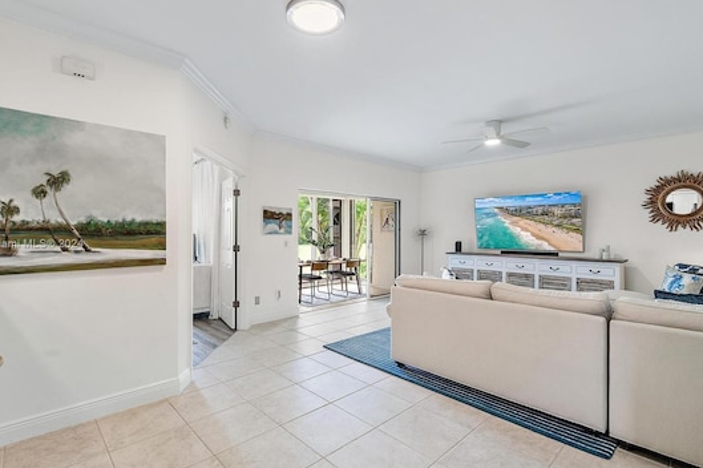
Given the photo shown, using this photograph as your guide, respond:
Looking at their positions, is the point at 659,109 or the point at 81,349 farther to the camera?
the point at 659,109

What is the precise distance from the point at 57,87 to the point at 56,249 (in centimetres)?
106

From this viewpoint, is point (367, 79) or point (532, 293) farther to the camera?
point (367, 79)

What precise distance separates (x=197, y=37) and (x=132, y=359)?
240 centimetres

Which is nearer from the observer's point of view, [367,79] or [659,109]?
[367,79]

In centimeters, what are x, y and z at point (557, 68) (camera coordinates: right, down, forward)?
(172, -138, 312)

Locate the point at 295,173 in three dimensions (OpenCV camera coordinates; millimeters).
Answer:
(-846, -900, 5393)

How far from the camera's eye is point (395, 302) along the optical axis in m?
3.45

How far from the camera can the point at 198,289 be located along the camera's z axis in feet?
17.6

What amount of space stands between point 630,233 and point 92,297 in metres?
6.46

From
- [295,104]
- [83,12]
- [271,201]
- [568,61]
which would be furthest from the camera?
[271,201]

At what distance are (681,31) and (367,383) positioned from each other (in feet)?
11.3

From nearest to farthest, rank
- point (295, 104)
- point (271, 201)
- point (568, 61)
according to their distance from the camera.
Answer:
point (568, 61)
point (295, 104)
point (271, 201)

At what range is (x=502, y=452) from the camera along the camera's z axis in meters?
2.16

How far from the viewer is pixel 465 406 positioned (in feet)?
8.96

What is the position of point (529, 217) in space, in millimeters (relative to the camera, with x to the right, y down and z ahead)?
(2932, -266, 6068)

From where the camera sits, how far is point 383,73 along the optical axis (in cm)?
317

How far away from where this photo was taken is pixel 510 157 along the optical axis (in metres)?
6.42

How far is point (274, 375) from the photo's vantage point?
3.21 metres

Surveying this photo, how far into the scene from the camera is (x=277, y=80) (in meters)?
3.29

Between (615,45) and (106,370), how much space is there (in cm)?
440

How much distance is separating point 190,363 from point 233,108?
2.65m

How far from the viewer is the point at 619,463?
2.09 m
